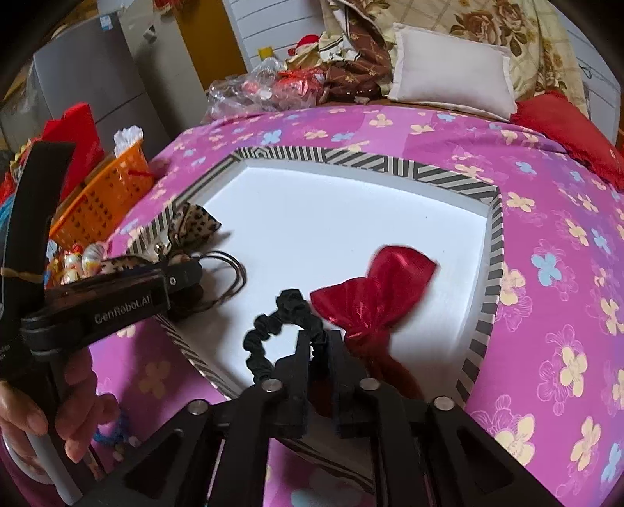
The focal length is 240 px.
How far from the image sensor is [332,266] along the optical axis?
185 mm

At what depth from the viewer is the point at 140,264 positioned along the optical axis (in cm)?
19.8

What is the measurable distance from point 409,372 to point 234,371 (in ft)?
0.369

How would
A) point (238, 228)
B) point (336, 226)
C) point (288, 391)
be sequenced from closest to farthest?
point (288, 391) → point (336, 226) → point (238, 228)

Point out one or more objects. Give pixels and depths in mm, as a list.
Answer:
- black scrunchie [269, 332]: 158 mm
- red bow [374, 288]: 136 mm

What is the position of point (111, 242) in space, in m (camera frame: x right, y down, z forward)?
(-0.357, -0.062, 0.311)

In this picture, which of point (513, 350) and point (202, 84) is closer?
point (513, 350)

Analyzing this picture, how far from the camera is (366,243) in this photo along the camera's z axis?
190 mm

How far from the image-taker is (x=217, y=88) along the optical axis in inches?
21.82

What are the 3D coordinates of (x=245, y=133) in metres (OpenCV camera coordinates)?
(-0.161, -0.342, 0.482)

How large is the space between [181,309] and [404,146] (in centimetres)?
31.2

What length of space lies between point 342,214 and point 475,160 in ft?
0.709

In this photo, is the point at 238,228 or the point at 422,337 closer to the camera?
the point at 422,337

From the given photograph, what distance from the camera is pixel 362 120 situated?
1.228 feet

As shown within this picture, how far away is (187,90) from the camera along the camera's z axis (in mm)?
961

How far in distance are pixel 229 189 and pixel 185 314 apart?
0.618ft

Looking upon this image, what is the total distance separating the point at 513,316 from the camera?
12.6 cm

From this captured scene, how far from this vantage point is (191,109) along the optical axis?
108.2cm
